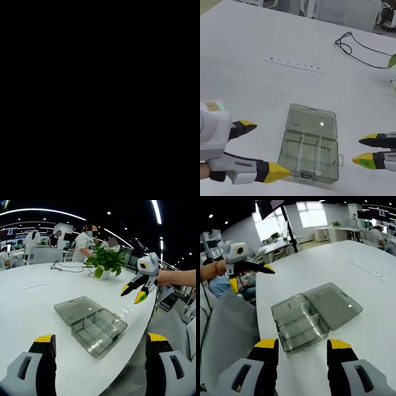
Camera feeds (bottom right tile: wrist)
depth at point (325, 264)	507 mm.
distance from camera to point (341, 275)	397 mm.
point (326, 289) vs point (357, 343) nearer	Point (357, 343).
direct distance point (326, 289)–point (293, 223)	5085 mm.
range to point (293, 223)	3672 mm.
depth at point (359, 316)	233 mm.
